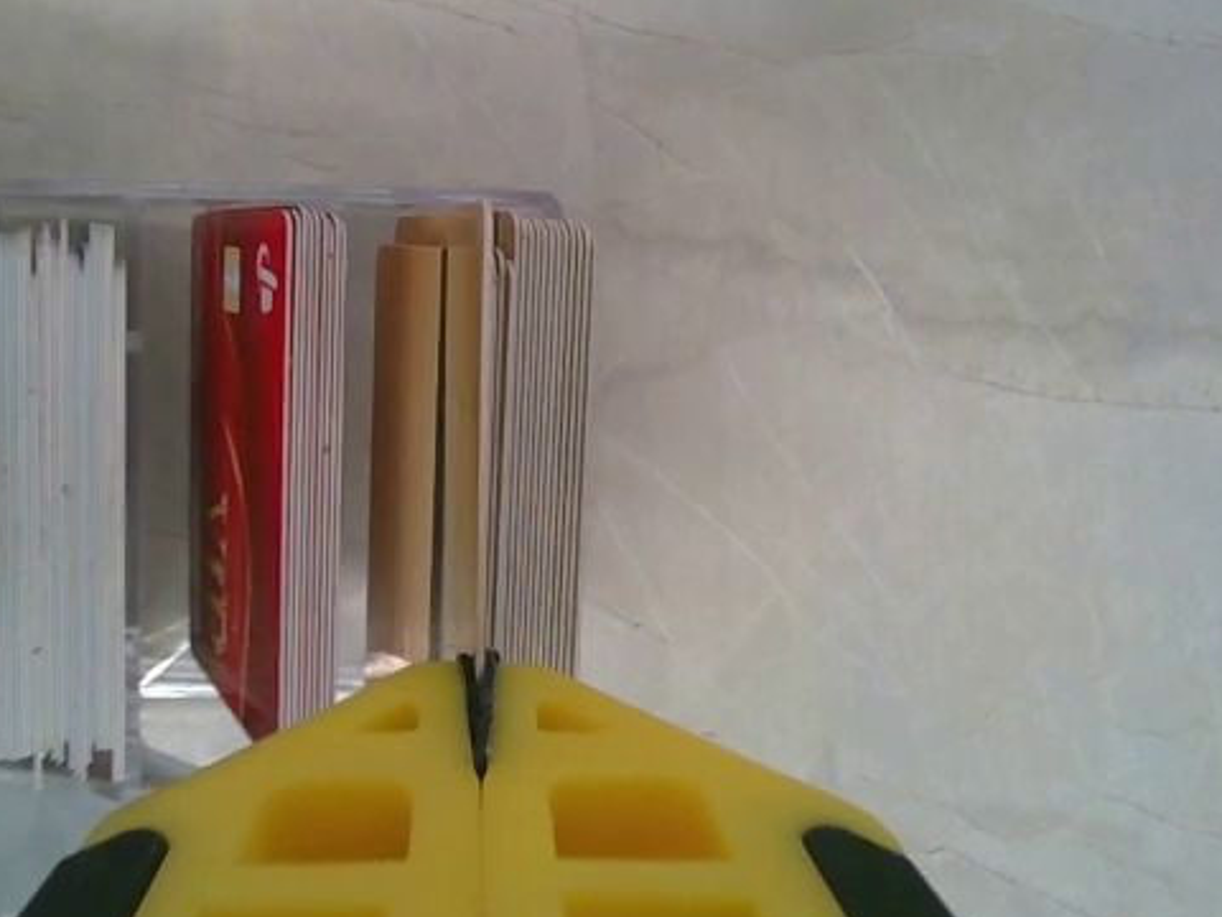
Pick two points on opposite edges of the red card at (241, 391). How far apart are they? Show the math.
Real span: about 8.1 cm
Opposite edges: (238, 716), (243, 210)
Span in pixels = sqrt((243 - 238)^2 + (716 - 210)^2) = 506 px
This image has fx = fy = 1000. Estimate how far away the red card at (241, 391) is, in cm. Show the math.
Distance from the camera = focal length * real span / span in pixels = 1000 * 8.1 / 506 = 16.0 cm
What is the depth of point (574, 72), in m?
0.20
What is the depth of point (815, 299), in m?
0.21
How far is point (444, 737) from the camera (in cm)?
7.5
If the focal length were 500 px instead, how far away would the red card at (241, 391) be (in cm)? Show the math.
Distance from the camera = focal length * real span / span in pixels = 500 * 8.1 / 506 = 8.0 cm
